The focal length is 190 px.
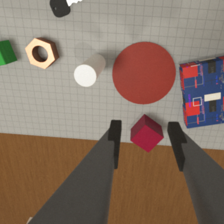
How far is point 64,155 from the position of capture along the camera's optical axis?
1.33m

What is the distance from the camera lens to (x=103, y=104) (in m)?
0.34

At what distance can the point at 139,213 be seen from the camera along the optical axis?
1499 mm

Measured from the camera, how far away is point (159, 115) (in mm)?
337

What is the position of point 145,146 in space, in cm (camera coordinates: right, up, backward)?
(5.6, -5.8, -32.1)

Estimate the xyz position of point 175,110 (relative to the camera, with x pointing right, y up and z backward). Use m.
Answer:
(0.110, 0.003, -0.328)

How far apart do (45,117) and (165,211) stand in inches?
56.59

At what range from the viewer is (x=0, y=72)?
1.102 ft

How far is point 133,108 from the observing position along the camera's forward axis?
13.24 inches

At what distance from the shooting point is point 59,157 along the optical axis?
1339 mm

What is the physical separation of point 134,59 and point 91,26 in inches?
3.06

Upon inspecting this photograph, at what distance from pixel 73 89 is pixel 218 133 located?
0.882 ft

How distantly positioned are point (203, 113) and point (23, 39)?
0.30 meters

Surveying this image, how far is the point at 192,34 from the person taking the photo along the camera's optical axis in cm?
27.5

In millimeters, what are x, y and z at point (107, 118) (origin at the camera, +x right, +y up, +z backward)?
(-7, -12, -351)

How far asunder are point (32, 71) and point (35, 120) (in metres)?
0.09

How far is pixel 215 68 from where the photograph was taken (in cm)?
26.8
